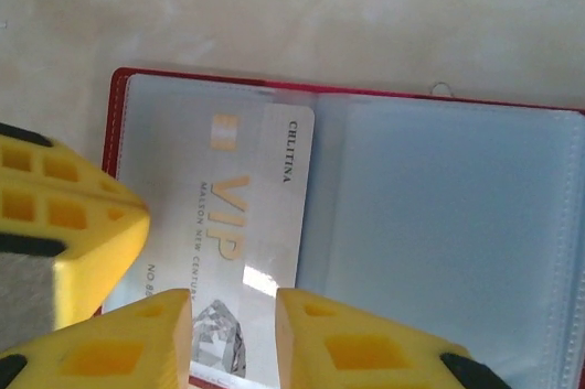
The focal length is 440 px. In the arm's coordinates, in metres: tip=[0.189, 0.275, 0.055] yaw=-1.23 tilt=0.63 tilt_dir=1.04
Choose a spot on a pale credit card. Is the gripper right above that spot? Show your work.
Pale credit card: pixel (248, 196)
Spot straight below the gripper: (288, 268)
Offset right in the image ≈ -0.013 m
Offset up in the image ≈ 0.020 m
Image right, in the arm's axes = (cos(yaw), sin(yaw)) = (cos(-1.23), sin(-1.23)) = (0.334, -0.942)
Image up, in the arm's axes = (-sin(yaw), cos(yaw)) = (0.942, 0.334)
Move = offset right × image right + offset up × image up = -0.013 × (0.334, -0.942) + 0.020 × (0.942, 0.334) = (0.014, 0.019) m
New position = tip + move = (0.189, 0.275) + (0.014, 0.019) = (0.203, 0.294) m
Distance to move = √(0.014² + 0.019²) = 0.024 m
Lined up (within 0.02 m)? 0.024 ≥ 0.02, so no
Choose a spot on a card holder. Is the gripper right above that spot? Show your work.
Card holder: pixel (442, 208)
Spot straight below the gripper: (288, 268)
Offset right in the image ≈ 0.041 m
Offset up in the image ≈ 0.019 m
Image right, in the arm's axes = (cos(yaw), sin(yaw)) = (cos(-1.23), sin(-1.23)) = (0.334, -0.942)
Image up, in the arm's axes = (-sin(yaw), cos(yaw)) = (0.942, 0.334)
Move = offset right × image right + offset up × image up = 0.041 × (0.334, -0.942) + 0.019 × (0.942, 0.334) = (0.032, -0.032) m
New position = tip + move = (0.189, 0.275) + (0.032, -0.032) = (0.221, 0.243) m
Distance to move = √(0.032² + (-0.032)²) = 0.045 m
Lined up (within 0.02 m)? 0.045 ≥ 0.02, so no
